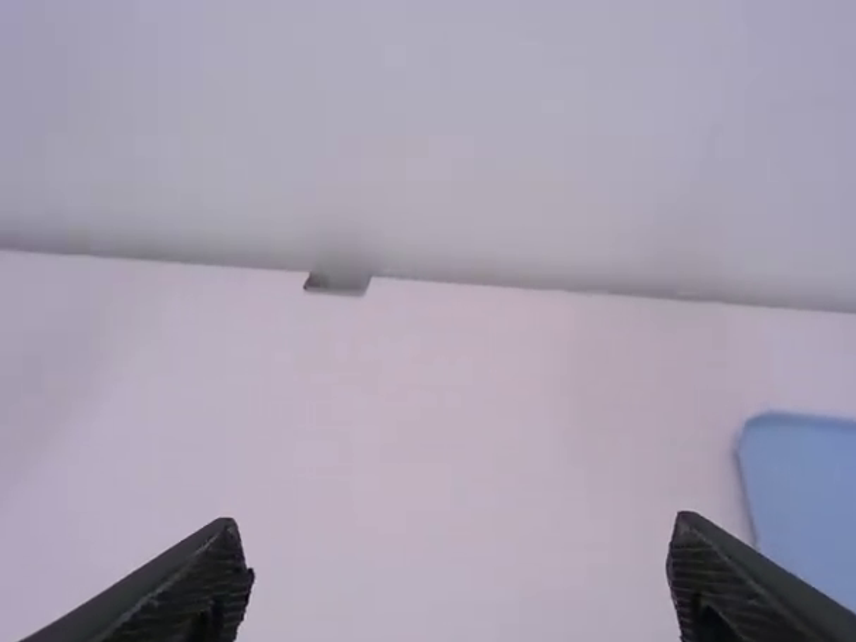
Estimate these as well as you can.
What's the left-right separation from the fingertips to the blue tray @ (822, 479)?
[a] left: 26 centimeters
[b] right: 26 centimeters
=> [b]
Along the gripper's forward direction, how far do the fingertips have left to the blue tray @ (822, 479)?
[a] 50 centimeters
[b] 24 centimeters
=> [b]
